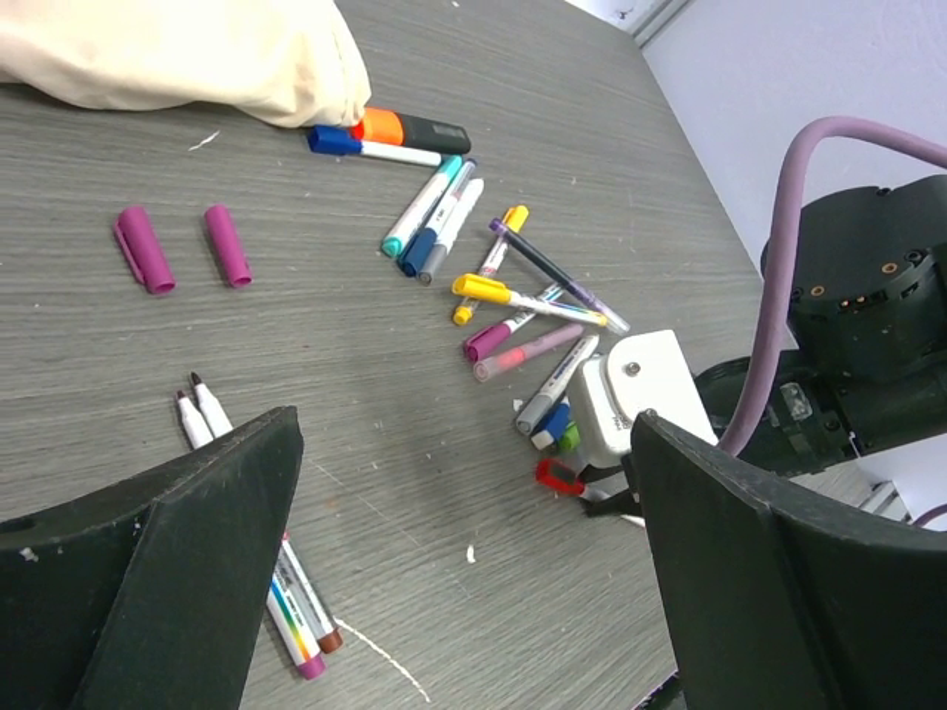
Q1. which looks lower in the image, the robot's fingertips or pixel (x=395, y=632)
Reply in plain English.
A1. Pixel (x=395, y=632) is lower in the image.

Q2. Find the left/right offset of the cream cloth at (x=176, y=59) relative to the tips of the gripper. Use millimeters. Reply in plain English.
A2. The sideways correction needed to align the end effector with the cream cloth at (x=176, y=59) is 148 millimeters left.

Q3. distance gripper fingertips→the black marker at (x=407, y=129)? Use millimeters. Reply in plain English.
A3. The gap between the jaw tips and the black marker at (x=407, y=129) is about 316 millimeters.

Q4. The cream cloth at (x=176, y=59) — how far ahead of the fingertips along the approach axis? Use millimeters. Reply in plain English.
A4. The remaining forward travel before the fingers are even with the cream cloth at (x=176, y=59) is 216 millimeters.

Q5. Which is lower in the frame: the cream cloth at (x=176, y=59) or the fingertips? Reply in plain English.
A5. The fingertips are lower in the frame.

